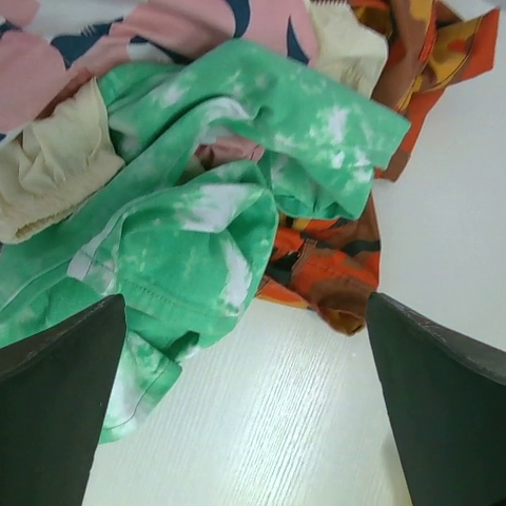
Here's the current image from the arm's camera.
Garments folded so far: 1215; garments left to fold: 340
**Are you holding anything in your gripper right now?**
No, my gripper fingers are open with nothing held between them.

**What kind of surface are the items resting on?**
They are on a smooth, whitish surface with a faint grain.

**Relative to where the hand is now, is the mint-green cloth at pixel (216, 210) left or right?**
Left.

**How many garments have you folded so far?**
1215 garments

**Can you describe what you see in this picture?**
Crumpled fabrics, including a green and white one, a pink one with dark patches, a cream one and an orange-brown patterned one, lie in a pile on a pale surface, with two dark gripper fingers at the sides.

